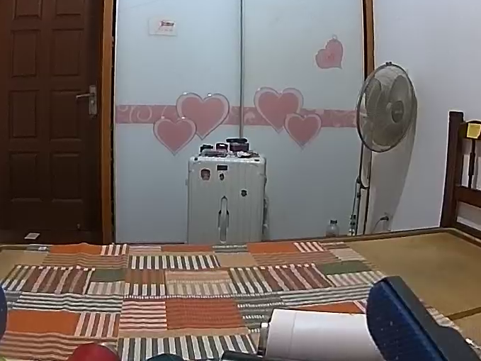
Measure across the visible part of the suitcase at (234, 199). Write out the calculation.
Physical size ~ 36.2 cm
Edge pixels: (187, 199), (265, 200)
Size in the image = sqrt((265 - 187)**2 + (200 - 199)**2) = 78 px
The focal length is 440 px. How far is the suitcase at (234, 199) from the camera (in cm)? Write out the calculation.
Distance = focal length * physical size / size in the image = 440 * 36.2 / 78 = 204.2 cm
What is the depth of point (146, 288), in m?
1.161
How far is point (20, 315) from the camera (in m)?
0.954
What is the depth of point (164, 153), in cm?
235.7
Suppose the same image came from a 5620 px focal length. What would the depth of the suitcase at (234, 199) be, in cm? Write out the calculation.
Distance = focal length * physical size / size in the image = 5620 * 36.2 / 78 = 2608.3 cm
